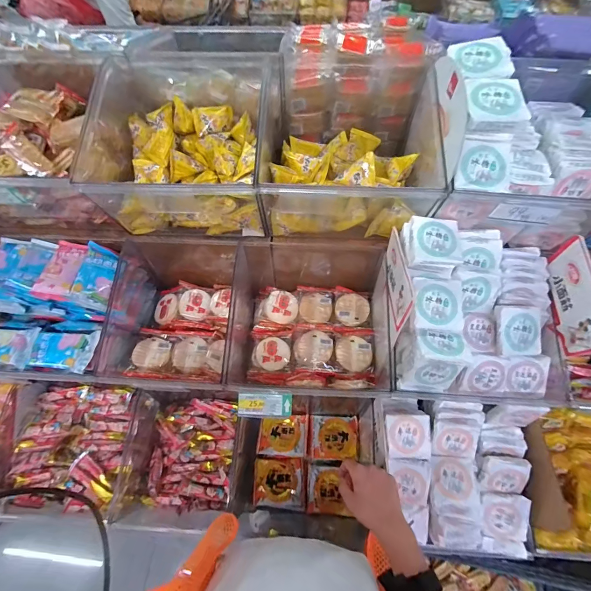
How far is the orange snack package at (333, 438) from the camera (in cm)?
83.2
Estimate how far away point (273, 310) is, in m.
0.719
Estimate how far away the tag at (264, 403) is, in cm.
55.4
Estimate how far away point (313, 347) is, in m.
0.679
